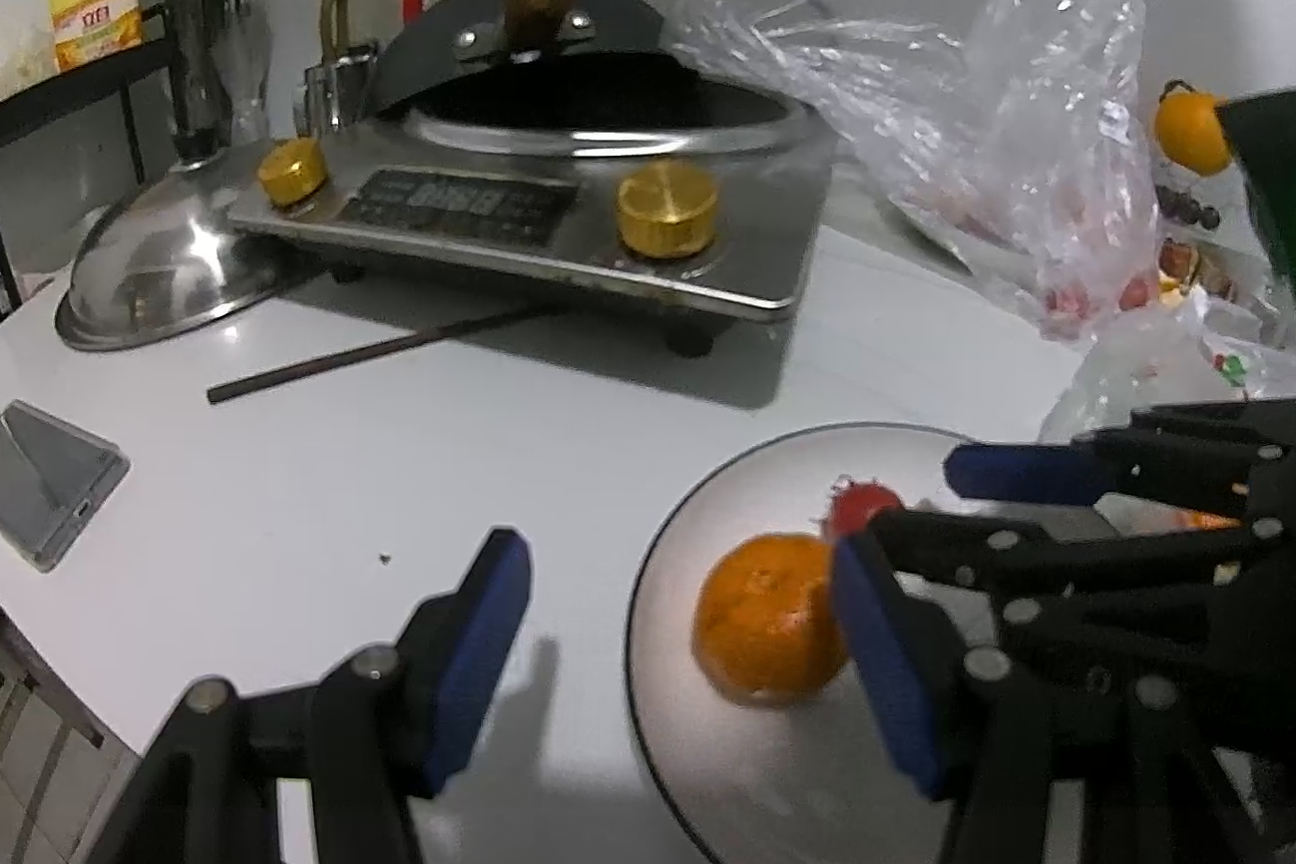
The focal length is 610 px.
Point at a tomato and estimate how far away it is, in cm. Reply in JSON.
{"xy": [858, 500], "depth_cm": 18.8}
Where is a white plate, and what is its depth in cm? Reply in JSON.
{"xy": [797, 806], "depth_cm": 12.8}
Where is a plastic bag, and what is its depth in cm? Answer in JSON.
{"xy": [1008, 139], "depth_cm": 31.9}
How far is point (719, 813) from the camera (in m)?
0.114
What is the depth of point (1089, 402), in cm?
22.2
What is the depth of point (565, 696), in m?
0.159
